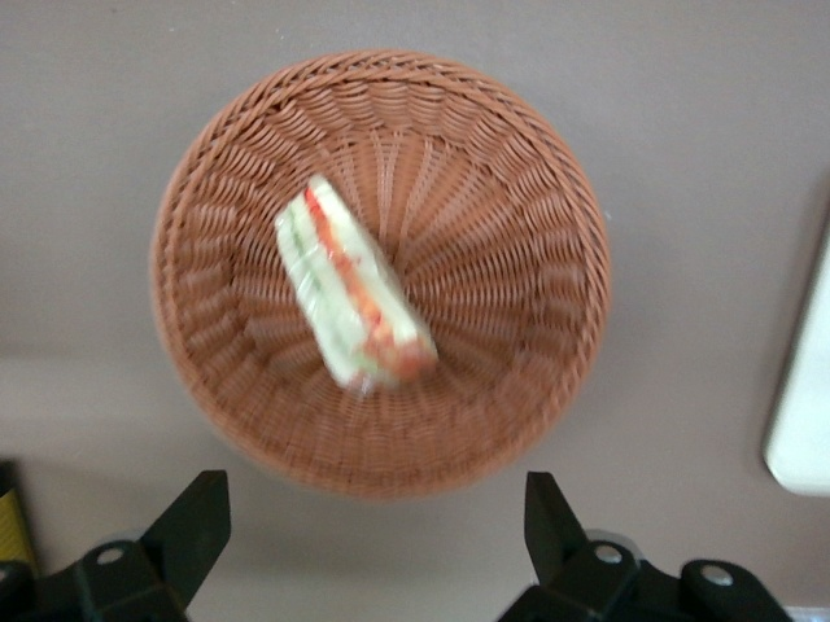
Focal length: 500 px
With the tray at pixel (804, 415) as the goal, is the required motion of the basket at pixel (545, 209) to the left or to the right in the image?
Right
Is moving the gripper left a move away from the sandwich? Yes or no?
No
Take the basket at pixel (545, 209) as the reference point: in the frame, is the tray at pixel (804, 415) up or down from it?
Down
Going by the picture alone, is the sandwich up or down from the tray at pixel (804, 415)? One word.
Up
